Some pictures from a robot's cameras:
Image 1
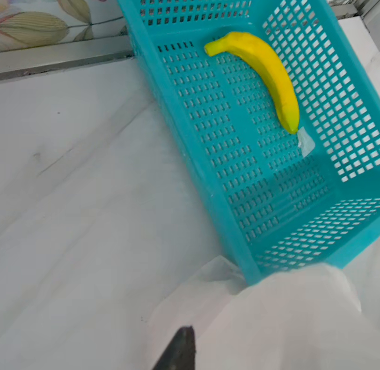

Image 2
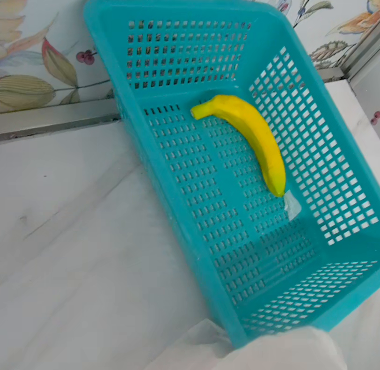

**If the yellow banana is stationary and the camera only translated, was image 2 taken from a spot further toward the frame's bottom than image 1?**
no

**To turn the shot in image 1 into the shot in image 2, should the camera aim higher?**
yes

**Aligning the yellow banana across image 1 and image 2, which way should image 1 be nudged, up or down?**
down

